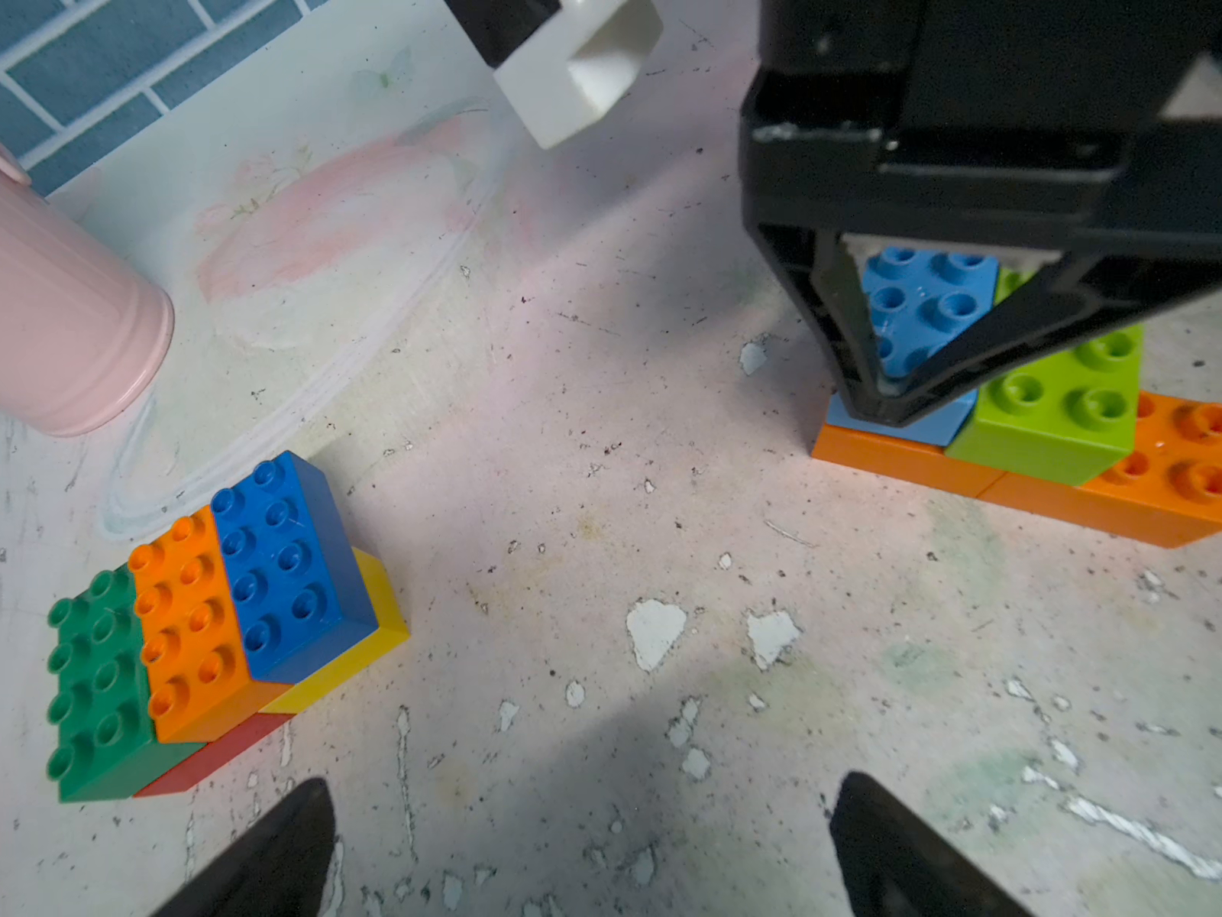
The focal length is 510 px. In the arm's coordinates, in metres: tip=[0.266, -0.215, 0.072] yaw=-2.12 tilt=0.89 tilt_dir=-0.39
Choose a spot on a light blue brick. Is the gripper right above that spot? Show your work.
Light blue brick: pixel (923, 301)
Spot straight below the gripper: (626, 760)
Offset right in the picture ≈ 0.086 m
Offset up in the picture ≈ 0.102 m
Picture right, in the arm's axes = (cos(yaw), sin(yaw)) = (cos(-2.12), sin(-2.12)) = (-0.522, -0.853)
Picture up, in the arm's axes = (-sin(yaw), cos(yaw)) = (0.853, -0.522)
Move = offset right · picture right + offset up · picture up = 0.086 · (-0.522, -0.853) + 0.102 · (0.853, -0.522) = (0.042, -0.127) m
Target = tip + move = (0.266, -0.215) + (0.042, -0.127) = (0.308, -0.342) m
Length of the move = √(0.042² + (-0.127)²) = 0.134 m
Lined up (within 0.02 m)? 0.134 ≥ 0.02, so no
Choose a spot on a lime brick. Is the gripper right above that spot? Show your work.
Lime brick: pixel (1049, 413)
Spot straight below the gripper: (626, 760)
Offset right in the picture ≈ 0.108 m
Offset up in the picture ≈ 0.072 m
Picture right, in the arm's axes = (cos(yaw), sin(yaw)) = (cos(-2.12), sin(-2.12)) = (-0.522, -0.853)
Picture up, in the arm's axes = (-sin(yaw), cos(yaw)) = (0.853, -0.522)
Move = offset right · picture right + offset up · picture up = 0.108 · (-0.522, -0.853) + 0.072 · (0.853, -0.522) = (0.005, -0.130) m
Target = tip + move = (0.266, -0.215) + (0.005, -0.130) = (0.271, -0.345) m
Length of the move = √(0.005² + (-0.130)²) = 0.130 m
Lined up (within 0.02 m)? 0.130 ≥ 0.02, so no
